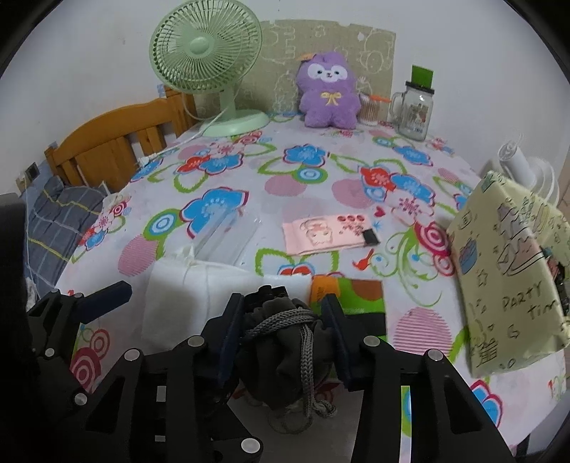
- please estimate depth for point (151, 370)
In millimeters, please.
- ~61 millimeters
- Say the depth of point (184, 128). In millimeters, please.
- ~532 millimeters
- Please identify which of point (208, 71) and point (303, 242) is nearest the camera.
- point (303, 242)
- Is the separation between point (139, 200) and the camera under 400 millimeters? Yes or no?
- yes
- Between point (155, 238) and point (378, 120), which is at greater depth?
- point (378, 120)
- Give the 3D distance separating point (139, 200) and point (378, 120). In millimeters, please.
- ~548 millimeters
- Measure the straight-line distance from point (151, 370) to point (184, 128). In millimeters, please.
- ~656 millimeters
